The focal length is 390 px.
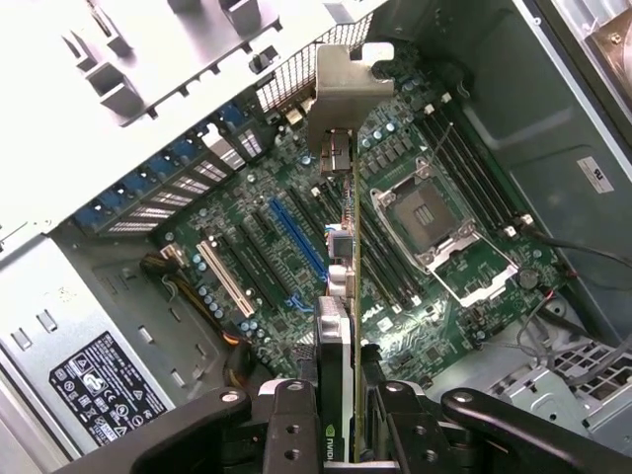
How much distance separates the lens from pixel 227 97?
0.239 m

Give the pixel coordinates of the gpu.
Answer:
(344, 252)

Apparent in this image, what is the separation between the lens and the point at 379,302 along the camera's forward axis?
39.6cm

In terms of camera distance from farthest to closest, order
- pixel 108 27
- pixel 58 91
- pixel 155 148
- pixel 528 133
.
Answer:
1. pixel 58 91
2. pixel 108 27
3. pixel 528 133
4. pixel 155 148

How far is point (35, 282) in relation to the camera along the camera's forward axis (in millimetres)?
245

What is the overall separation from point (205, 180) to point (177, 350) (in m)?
0.146

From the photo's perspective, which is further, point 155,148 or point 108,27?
point 108,27

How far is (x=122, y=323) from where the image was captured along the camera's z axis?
257mm

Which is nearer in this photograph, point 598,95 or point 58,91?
point 598,95

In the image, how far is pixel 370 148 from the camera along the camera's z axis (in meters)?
0.389

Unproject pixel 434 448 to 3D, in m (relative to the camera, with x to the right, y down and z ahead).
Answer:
(0.024, 0.042, 0.078)

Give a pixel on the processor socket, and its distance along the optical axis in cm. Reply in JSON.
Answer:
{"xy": [435, 221], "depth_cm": 39.2}

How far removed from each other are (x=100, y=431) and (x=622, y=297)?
0.436 meters

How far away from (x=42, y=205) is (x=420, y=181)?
317 millimetres

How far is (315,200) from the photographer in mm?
391

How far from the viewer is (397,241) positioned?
39.3 cm

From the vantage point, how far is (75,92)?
0.404m

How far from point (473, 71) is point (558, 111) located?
92mm

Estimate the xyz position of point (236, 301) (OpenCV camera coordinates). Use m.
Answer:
(-0.076, 0.058, 0.378)
